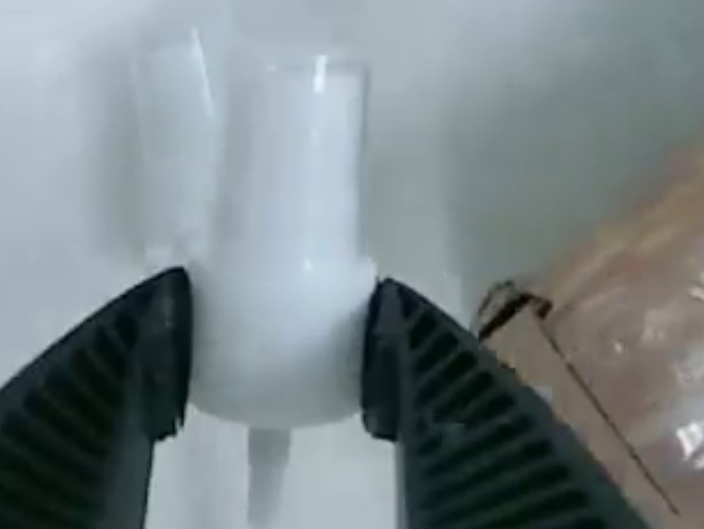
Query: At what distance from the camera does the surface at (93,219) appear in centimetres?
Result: 20.1 cm
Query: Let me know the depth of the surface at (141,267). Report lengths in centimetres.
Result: 20.1 cm
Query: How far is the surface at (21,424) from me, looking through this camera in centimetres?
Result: 10.5 cm
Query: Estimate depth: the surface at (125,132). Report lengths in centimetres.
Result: 20.5 cm
